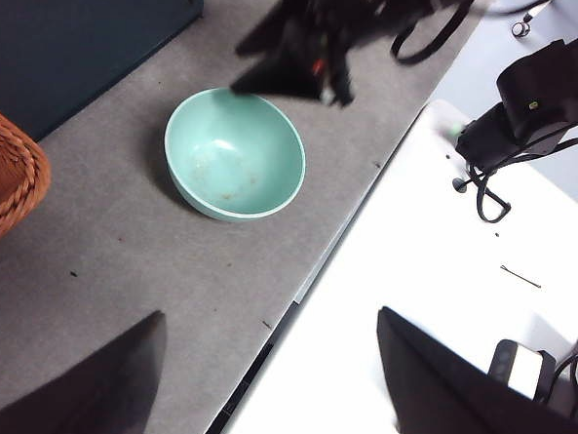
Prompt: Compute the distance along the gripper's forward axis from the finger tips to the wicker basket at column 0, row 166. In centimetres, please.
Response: Approx. 19.7 centimetres.

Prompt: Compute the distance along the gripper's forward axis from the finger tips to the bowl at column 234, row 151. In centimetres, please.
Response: Approx. 31.2 centimetres.

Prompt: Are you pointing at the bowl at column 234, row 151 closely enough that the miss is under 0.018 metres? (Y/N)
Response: N

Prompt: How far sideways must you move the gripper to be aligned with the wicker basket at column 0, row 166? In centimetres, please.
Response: 19.1 centimetres to the left, roughly.

